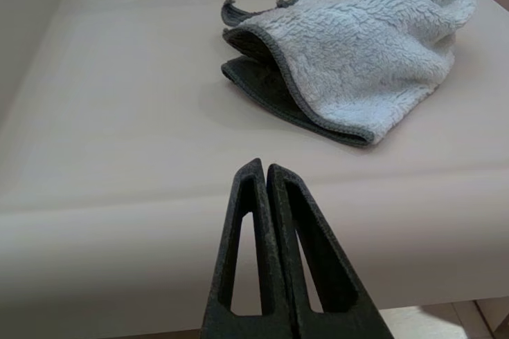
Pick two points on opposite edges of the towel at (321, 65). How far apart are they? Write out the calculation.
Real size ≈ 13.4 cm
Edge pixels: (241, 88), (462, 26)
Size in pixels = √((462 - 241)² + (88 - 26)²) = 230 px
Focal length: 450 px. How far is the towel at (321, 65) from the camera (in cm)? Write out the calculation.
Distance = focal length × real size / size in pixels = 450 × 13.4 / 230 = 26.2 cm
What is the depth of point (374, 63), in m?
0.247
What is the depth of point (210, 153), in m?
0.248
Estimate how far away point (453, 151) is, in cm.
23.8
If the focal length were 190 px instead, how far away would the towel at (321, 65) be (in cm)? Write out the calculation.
Distance = focal length × real size / size in pixels = 190 × 13.4 / 230 = 11.1 cm
